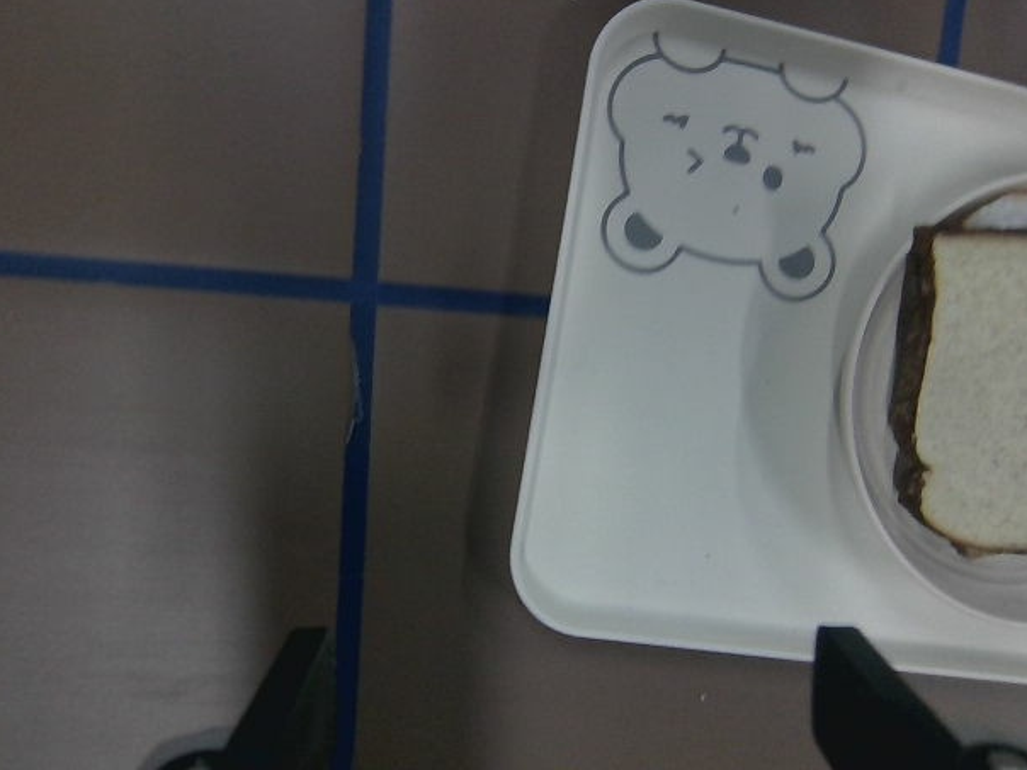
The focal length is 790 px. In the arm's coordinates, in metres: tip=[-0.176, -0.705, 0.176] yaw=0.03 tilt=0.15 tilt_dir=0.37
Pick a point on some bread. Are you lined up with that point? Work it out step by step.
Bread: at (966, 405)
Going straight down, the gripper lands at: (473, 474)
Error right in the image: about 0.204 m
Error up in the image: about 0.030 m
Image right, in the arm's axes = (cos(yaw), sin(yaw)) = (cos(0.03), sin(0.03)) = (1.000, 0.030)
Image up, in the arm's axes = (-sin(yaw), cos(yaw)) = (-0.030, 1.000)
Move = error right * image right + error up * image up = 0.204 * (1.000, 0.030) + 0.030 * (-0.030, 1.000) = (0.203, 0.036) m
New position = tip + move = (-0.176, -0.705) + (0.203, 0.036) = (0.027, -0.669) m
Distance to move = sqrt(0.203^2 + 0.036^2) = 0.206 m
Lined up (within 0.02 m)? 0.206 >= 0.02, so no
